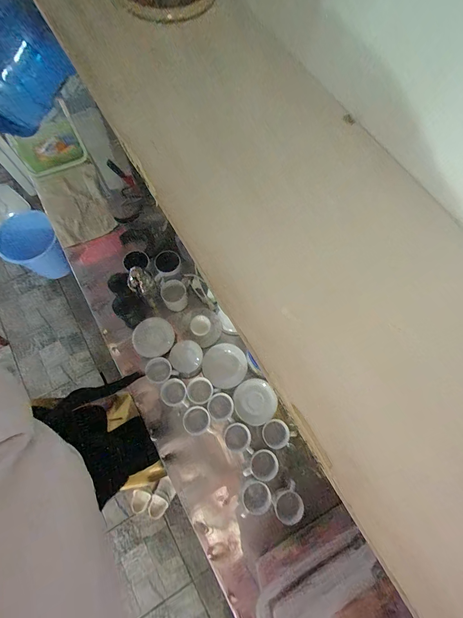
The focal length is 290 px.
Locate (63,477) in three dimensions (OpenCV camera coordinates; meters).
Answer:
(-0.146, 0.146, 0.250)

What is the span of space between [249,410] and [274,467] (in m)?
0.183

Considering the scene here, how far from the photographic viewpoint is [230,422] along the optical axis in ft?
3.028

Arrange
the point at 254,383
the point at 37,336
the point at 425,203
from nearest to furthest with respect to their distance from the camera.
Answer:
the point at 425,203, the point at 254,383, the point at 37,336

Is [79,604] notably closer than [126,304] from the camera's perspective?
Yes

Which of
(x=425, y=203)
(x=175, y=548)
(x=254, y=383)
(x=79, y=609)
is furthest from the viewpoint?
(x=175, y=548)

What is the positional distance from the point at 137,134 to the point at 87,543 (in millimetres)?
747

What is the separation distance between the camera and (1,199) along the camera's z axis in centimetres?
222.2

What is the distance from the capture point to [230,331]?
42.68 inches

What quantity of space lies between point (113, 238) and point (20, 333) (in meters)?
1.223

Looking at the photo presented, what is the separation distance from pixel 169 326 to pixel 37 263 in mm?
1234

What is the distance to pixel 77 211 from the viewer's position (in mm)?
1193

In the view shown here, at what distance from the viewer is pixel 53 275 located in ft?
6.193

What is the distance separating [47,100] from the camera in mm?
1094

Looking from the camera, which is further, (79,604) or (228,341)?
(228,341)

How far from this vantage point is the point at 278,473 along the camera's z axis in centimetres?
91.2

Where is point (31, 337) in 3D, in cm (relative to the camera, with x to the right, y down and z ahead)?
(-130.3, 18.3, 188.1)

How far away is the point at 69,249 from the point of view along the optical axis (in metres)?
1.216

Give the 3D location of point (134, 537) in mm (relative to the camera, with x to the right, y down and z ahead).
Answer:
(-521, 1224, 1551)

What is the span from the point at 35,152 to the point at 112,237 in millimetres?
489

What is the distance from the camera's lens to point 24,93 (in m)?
1.052

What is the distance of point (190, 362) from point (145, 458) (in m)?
0.520

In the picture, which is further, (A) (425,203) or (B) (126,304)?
(B) (126,304)
